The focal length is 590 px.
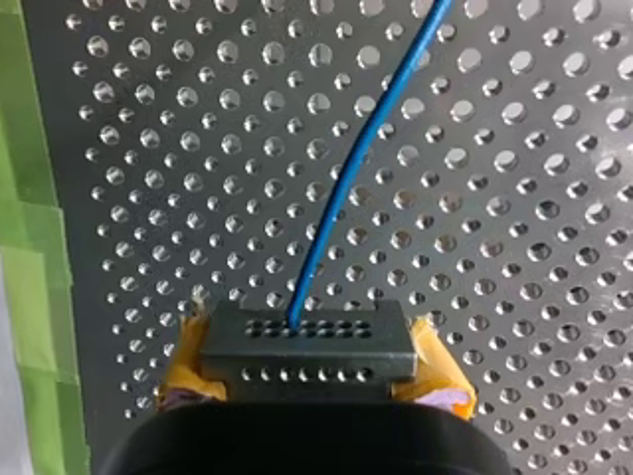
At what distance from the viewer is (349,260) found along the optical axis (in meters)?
0.285

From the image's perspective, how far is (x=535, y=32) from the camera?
0.766ft

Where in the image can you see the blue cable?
[353, 169]

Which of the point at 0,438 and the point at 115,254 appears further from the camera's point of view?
the point at 0,438

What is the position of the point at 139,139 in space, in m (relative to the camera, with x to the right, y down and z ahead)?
(-0.083, -0.046, 0.279)

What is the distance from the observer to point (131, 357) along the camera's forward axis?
13.14 inches

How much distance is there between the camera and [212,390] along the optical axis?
11.4 cm

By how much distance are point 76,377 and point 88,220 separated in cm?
10.5

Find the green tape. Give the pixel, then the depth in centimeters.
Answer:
(26, 198), 30.4 centimeters

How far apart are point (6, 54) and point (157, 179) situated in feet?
0.286

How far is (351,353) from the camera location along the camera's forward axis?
0.114 metres

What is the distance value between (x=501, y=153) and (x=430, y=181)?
0.031 metres

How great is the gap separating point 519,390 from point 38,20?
0.933ft

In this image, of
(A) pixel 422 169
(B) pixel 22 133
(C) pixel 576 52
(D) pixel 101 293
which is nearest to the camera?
(C) pixel 576 52

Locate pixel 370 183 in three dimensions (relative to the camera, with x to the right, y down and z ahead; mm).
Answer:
(24, -24, 268)

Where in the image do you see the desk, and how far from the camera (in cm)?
(570, 198), 25.6 cm

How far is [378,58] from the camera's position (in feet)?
0.811

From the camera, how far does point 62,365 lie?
346mm

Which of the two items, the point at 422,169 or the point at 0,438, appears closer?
the point at 422,169

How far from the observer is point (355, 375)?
4.52 inches
